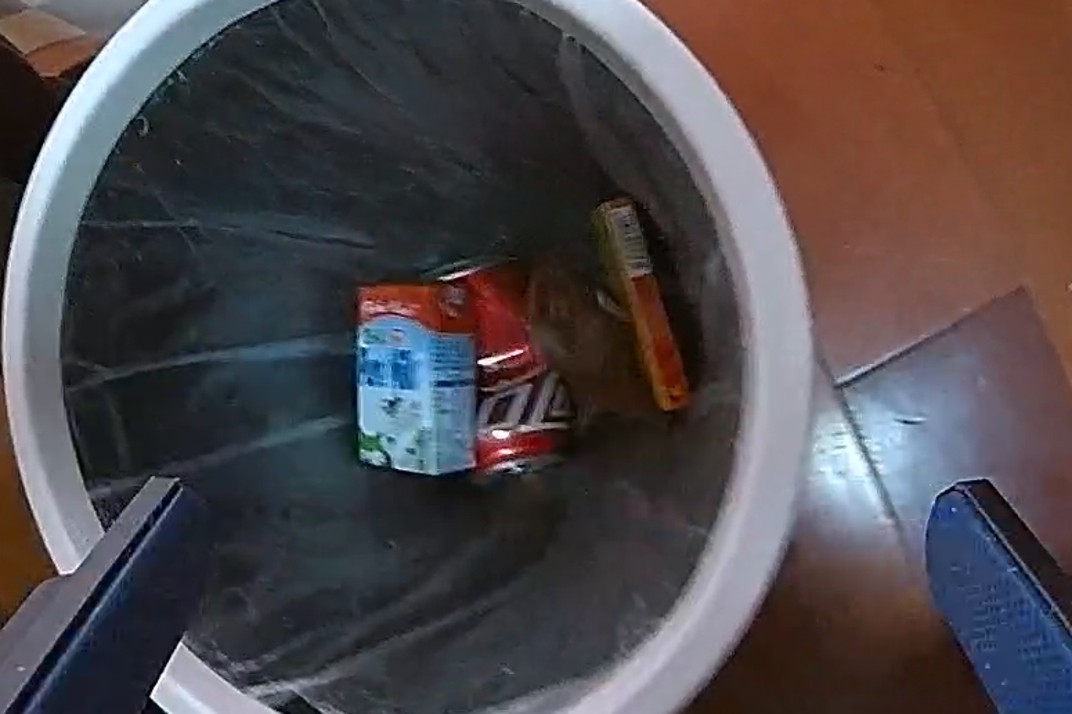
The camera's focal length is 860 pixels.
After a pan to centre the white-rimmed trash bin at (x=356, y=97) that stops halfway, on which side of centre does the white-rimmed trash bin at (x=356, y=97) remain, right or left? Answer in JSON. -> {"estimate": "left"}
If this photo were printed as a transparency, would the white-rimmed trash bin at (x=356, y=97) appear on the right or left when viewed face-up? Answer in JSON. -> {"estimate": "left"}
